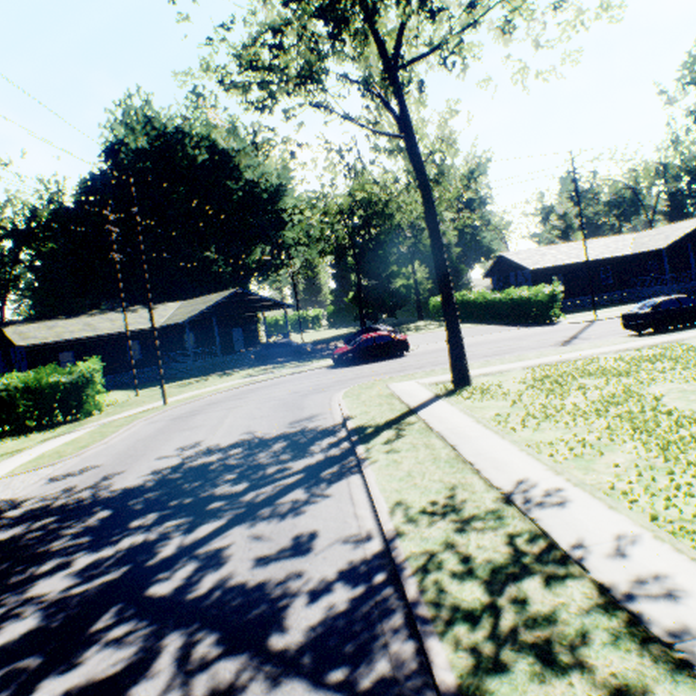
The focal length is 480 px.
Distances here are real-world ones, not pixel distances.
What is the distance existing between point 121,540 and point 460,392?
11.3 meters

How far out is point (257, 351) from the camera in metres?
40.1

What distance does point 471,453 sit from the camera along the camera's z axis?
1060 centimetres

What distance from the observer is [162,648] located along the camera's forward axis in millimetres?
6056

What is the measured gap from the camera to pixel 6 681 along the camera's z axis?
5.94 metres

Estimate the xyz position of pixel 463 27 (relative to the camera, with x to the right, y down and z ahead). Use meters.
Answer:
(4.06, -11.22, 15.95)

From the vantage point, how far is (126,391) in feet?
119

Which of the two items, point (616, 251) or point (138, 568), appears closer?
point (138, 568)

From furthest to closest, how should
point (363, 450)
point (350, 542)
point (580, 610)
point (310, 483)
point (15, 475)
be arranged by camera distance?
1. point (15, 475)
2. point (363, 450)
3. point (310, 483)
4. point (350, 542)
5. point (580, 610)

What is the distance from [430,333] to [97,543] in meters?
37.4

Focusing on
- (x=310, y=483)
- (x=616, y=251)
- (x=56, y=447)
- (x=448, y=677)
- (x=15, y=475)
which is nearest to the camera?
(x=448, y=677)

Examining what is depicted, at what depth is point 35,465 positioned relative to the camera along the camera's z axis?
16.3 metres

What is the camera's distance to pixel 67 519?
10965mm

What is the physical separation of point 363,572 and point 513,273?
1839 inches

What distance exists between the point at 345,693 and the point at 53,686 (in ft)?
10.9

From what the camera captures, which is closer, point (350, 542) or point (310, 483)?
point (350, 542)

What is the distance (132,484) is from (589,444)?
10824mm

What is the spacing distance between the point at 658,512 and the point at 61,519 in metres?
11.5

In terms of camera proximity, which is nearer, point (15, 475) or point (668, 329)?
point (15, 475)

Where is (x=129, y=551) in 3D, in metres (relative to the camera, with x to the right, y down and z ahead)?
(-3.78, 3.49, 8.84)

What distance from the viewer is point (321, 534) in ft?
27.1

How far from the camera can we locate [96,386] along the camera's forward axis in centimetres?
2586

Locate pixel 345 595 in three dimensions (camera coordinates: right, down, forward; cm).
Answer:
(-2, 313, 648)
